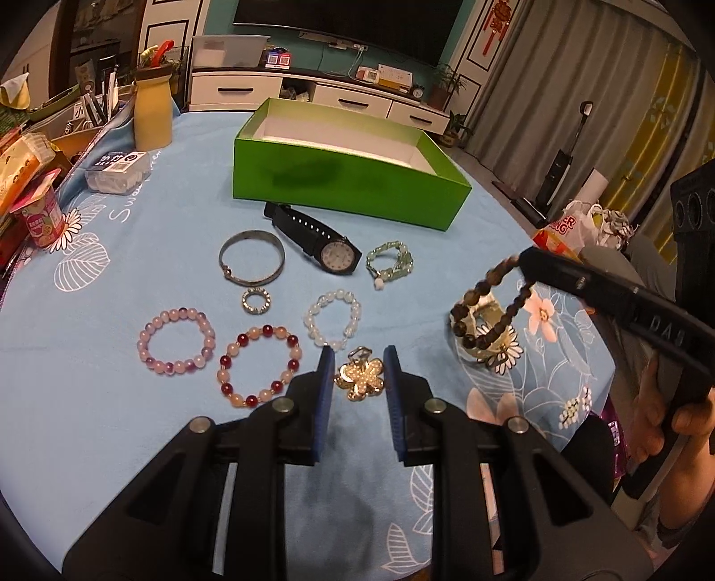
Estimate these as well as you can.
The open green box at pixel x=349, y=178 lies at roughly 27.8 centimetres from the camera.
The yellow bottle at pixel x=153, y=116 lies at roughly 26.8 centimetres from the camera.
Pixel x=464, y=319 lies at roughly 21.8 centimetres from the camera.
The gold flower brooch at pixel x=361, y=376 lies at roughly 12.0 centimetres from the camera.
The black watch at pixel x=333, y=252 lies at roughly 23.4 centimetres from the camera.
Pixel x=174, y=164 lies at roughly 29.0 centimetres from the camera.
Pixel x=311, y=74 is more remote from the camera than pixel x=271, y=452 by 135.9 centimetres.
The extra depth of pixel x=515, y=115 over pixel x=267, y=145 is 165.8 centimetres.
